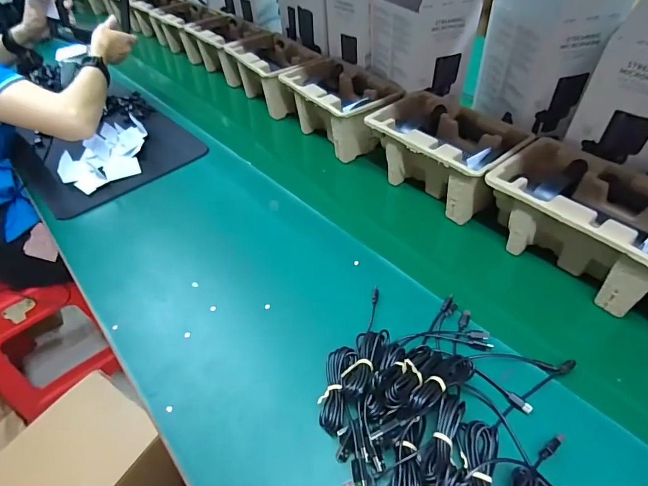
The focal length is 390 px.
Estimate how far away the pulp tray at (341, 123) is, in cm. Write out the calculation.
Edges: (281, 82), (374, 133)
Real size ≈ 21.3 cm
Apparent size = √((374 - 281)² + (133 - 82)²) = 106 px
Distance = focal length × real size / apparent size = 390 × 21.3 / 106 = 78.4 cm
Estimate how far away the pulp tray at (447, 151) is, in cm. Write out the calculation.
Edges: (364, 118), (492, 195)
Real size ≈ 25.1 cm
Apparent size = √((492 - 364)² + (195 - 118)²) = 149 px
Distance = focal length × real size / apparent size = 390 × 25.1 / 149 = 65.7 cm
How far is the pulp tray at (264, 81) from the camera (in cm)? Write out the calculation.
Edges: (223, 48), (321, 56)
Real size ≈ 22.7 cm
Apparent size = √((321 - 223)² + (56 - 48)²) = 98 px
Distance = focal length × real size / apparent size = 390 × 22.7 / 98 = 90.3 cm
